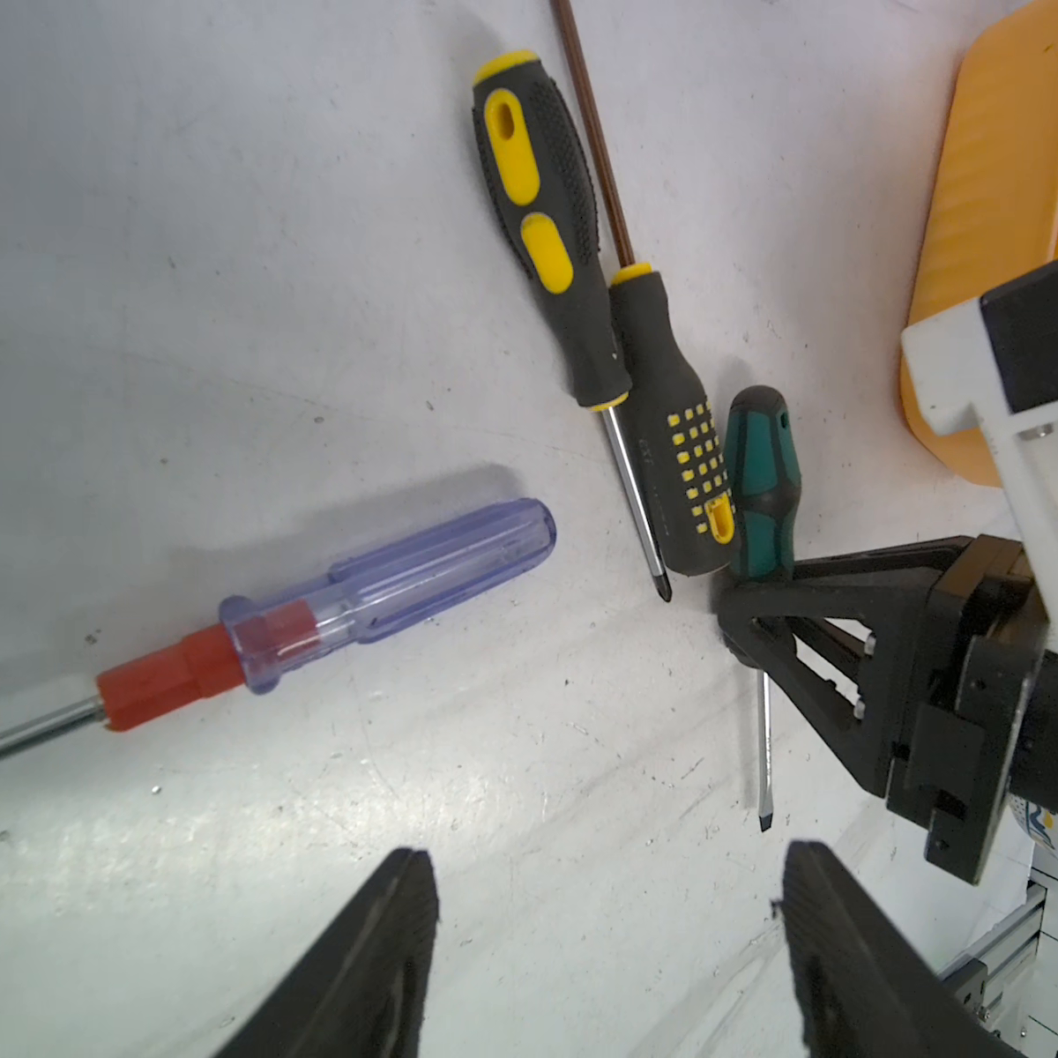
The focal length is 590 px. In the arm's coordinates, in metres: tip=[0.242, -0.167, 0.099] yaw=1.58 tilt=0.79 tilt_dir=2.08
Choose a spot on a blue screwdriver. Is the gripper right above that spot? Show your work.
Blue screwdriver: pixel (396, 577)
Spot straight below the gripper: (380, 703)
Offset right in the picture ≈ -0.002 m
Offset up in the picture ≈ 0.034 m
Picture right, in the arm's axes = (cos(yaw), sin(yaw)) = (cos(1.58), sin(1.58)) = (-0.009, 1.000)
Picture up, in the arm's axes = (-sin(yaw), cos(yaw)) = (-1.000, -0.009)
Move = offset right * picture right + offset up * picture up = -0.002 * (-0.009, 1.000) + 0.034 * (-1.000, -0.009) = (-0.034, -0.002) m
Goal = tip + move = (0.242, -0.167) + (-0.034, -0.002) = (0.208, -0.169) m
Distance to move = sqrt((-0.034)^2 + (-0.002)^2) = 0.034 m
Lined up (within 0.02 m)? 0.034 >= 0.02, so no
